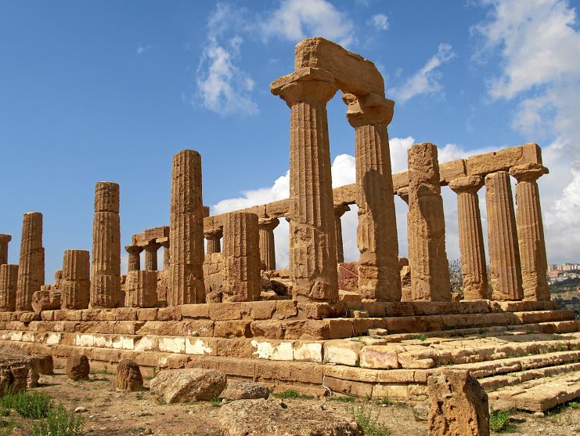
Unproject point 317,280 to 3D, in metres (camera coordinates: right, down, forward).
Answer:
(0.55, 1.25, 11.67)

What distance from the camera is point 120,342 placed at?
15330mm

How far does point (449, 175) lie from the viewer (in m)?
21.0

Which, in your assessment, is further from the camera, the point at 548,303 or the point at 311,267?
the point at 548,303

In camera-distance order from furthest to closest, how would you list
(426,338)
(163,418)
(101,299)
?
(101,299)
(426,338)
(163,418)

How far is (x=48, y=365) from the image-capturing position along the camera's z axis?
14.1 metres

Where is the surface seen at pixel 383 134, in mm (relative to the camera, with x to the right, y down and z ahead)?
(2312, -2073, 14576)

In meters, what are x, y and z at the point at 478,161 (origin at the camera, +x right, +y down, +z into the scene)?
(6.56, -1.98, 20.54)

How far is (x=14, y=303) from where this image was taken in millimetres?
25217

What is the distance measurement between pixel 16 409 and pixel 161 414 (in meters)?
2.48

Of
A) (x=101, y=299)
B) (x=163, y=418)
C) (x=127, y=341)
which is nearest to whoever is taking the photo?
(x=163, y=418)

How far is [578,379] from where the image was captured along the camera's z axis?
948 cm

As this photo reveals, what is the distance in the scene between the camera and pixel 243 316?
12217 mm

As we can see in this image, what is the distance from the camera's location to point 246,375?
35.7ft

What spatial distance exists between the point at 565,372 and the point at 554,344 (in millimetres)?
1921

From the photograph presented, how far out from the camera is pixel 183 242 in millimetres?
15613

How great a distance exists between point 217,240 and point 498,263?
12648 mm

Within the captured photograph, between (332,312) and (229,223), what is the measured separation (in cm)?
456

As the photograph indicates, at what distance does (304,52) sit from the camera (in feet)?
40.8

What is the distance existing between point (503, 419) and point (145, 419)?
15.7 ft

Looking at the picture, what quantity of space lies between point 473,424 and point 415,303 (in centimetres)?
747

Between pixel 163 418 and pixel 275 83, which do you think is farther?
pixel 275 83

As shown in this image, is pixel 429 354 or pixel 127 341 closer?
pixel 429 354
